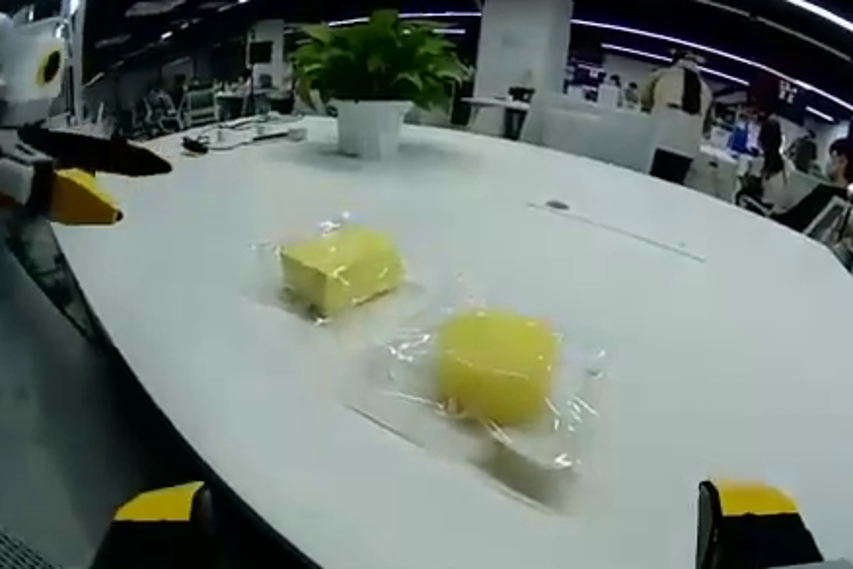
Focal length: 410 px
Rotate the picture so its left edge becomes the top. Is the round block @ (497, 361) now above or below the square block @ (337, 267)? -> Below.
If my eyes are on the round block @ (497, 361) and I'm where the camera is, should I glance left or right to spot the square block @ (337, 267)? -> Left.
